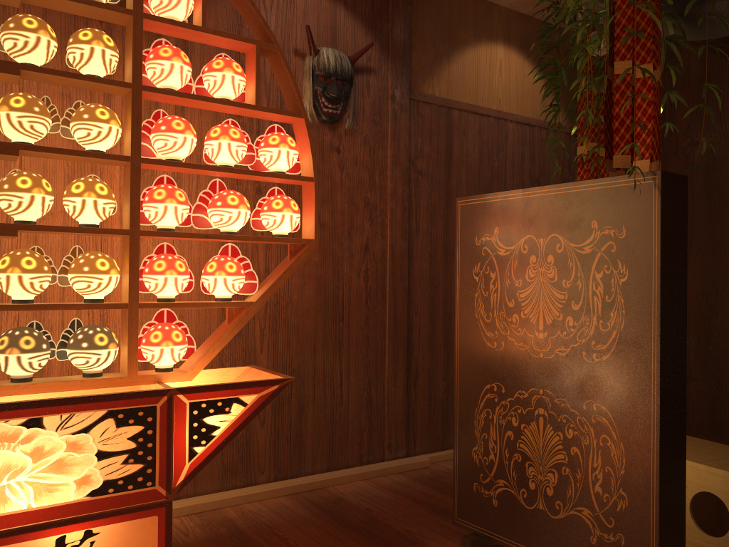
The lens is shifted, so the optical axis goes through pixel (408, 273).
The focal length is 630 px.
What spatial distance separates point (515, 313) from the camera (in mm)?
2095

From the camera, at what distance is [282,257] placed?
2.85 meters

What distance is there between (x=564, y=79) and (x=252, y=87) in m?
1.62

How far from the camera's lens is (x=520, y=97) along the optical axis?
372 centimetres

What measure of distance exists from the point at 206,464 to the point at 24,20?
135 cm

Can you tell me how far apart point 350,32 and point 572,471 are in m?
2.25

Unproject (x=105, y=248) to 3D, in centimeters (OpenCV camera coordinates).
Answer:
(-116, -9, 242)

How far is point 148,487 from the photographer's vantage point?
1.79 m

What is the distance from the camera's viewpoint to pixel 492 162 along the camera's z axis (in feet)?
11.8

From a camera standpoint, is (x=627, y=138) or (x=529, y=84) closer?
(x=627, y=138)

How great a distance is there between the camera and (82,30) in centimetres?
183

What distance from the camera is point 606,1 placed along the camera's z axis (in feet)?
6.98

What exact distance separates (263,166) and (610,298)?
1.28 m

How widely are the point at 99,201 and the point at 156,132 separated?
0.93ft

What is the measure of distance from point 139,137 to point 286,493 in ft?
5.34

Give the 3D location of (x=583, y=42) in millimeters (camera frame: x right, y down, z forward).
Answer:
(750, -991, 2699)

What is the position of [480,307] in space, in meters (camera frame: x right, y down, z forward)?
(0.25, 0.12, 2.22)

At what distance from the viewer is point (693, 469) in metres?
2.16

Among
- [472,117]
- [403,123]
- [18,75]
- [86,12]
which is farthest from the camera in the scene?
[472,117]

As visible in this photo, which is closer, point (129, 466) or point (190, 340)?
point (129, 466)

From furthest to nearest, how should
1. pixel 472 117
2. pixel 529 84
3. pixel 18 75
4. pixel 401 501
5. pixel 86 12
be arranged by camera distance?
pixel 529 84, pixel 472 117, pixel 401 501, pixel 86 12, pixel 18 75

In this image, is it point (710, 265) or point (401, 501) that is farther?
point (710, 265)

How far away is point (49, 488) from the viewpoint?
1.65 metres
